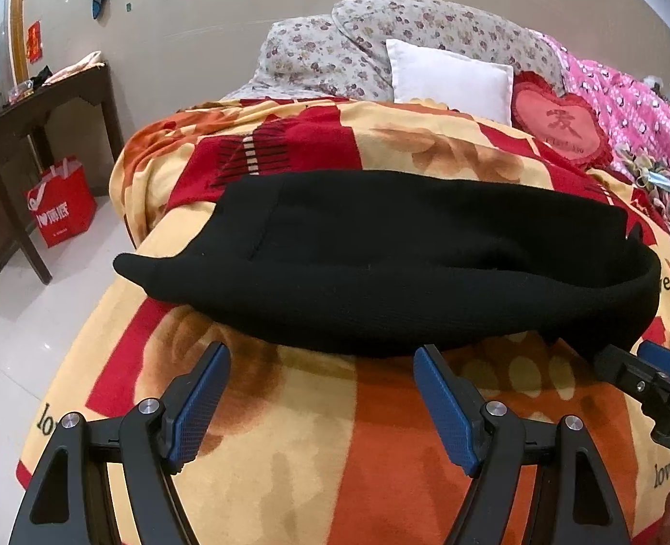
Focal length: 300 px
**Question:** What depth would a depth sensor at the camera report for the surface at (406, 68), in centimeters?
**Answer:** Approximately 67.7 cm.

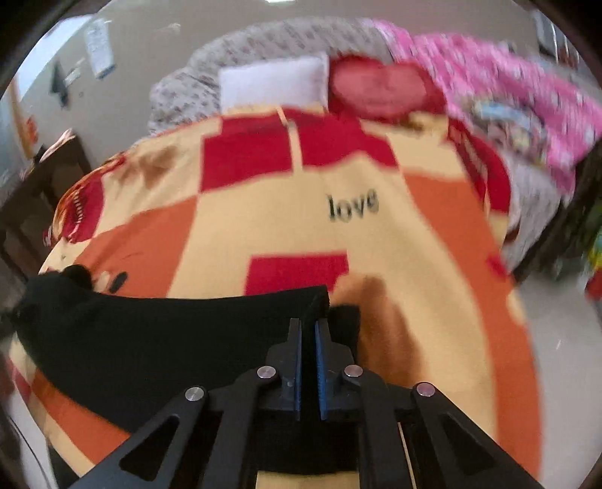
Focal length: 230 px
**Question:** What depth would a depth sensor at the camera report for the surface at (386, 193), in centimeters?
**Answer:** Approximately 19.6 cm.

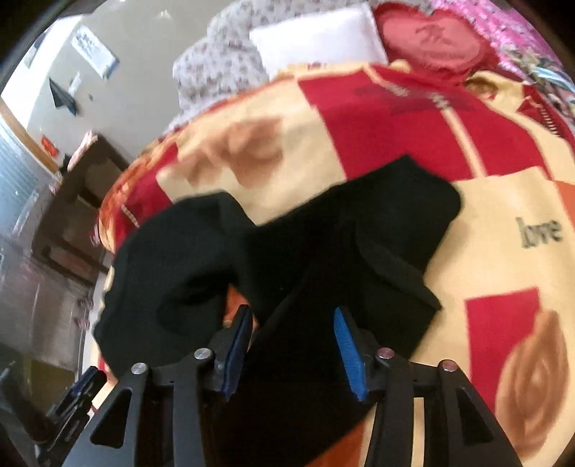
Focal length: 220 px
**Question:** What depth would a depth sensor at the camera report for the surface at (374, 304), in centimeters?
**Answer:** Approximately 13.5 cm.

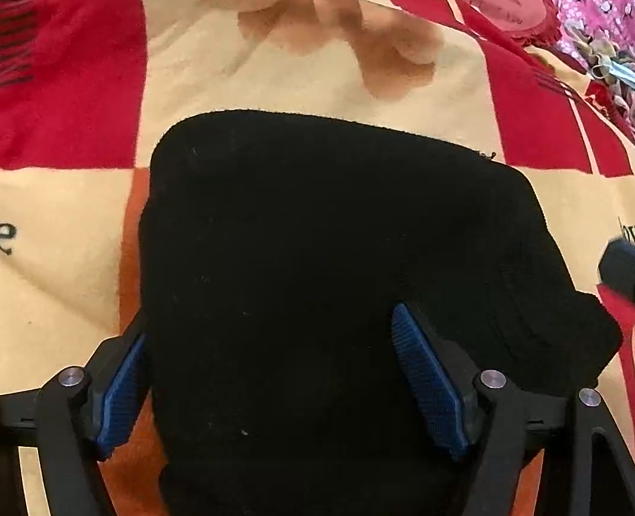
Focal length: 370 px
**Question:** What depth would a depth sensor at the camera report for the surface at (133, 70), in centimeters?
**Answer:** Approximately 17.9 cm.

